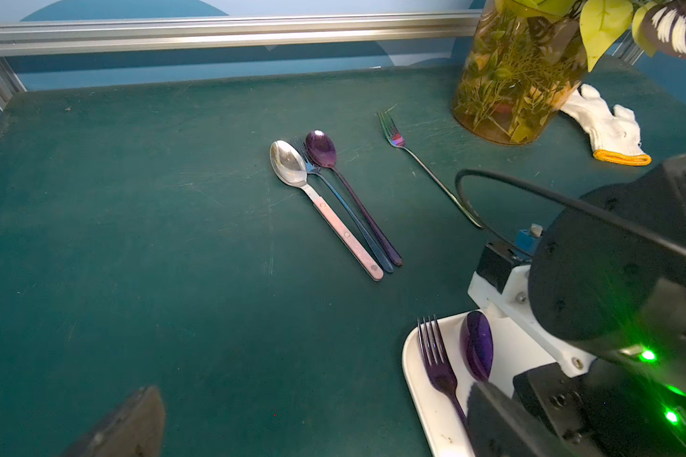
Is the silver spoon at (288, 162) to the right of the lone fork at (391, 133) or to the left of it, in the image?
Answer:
left
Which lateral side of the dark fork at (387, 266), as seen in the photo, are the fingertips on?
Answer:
left
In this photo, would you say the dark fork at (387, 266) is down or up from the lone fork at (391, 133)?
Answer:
down
